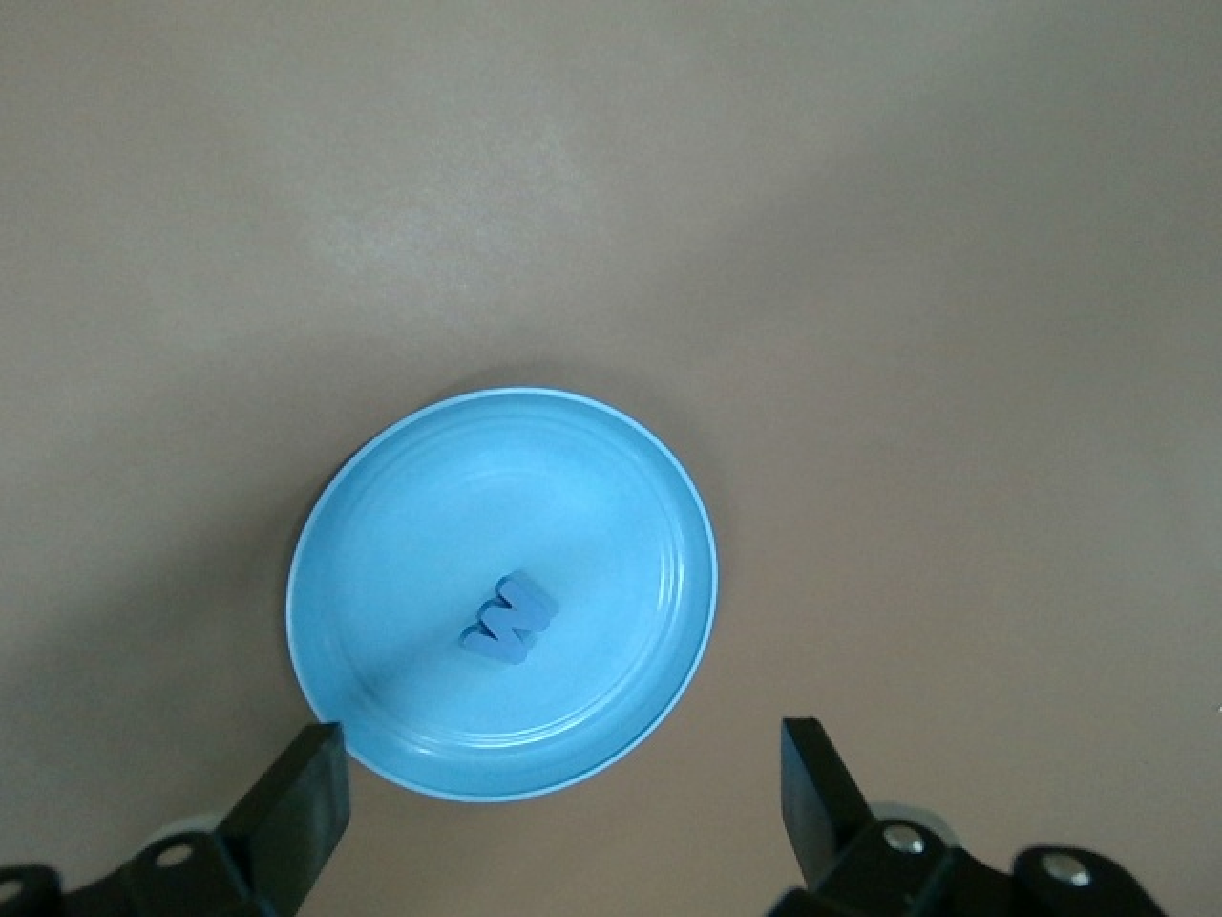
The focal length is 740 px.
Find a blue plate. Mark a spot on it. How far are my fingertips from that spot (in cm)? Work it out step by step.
Where the fingertips would meet: pixel (566, 730), depth ≈ 16.4 cm
Blue plate: pixel (545, 488), depth ≈ 35.4 cm
Forward = object depth - fingertip depth = 35.4 - 16.4 = 19.0 cm
Right of the fingertips ≈ -2.2 cm
Down from the fingertips ≈ -4.7 cm
Total distance = √(forward² + right² + down²) = √(19.0² + (-2.2)² + (-4.7)²) = 19.7 cm
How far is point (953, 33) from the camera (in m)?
0.39
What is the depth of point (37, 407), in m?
0.29
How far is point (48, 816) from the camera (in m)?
0.32
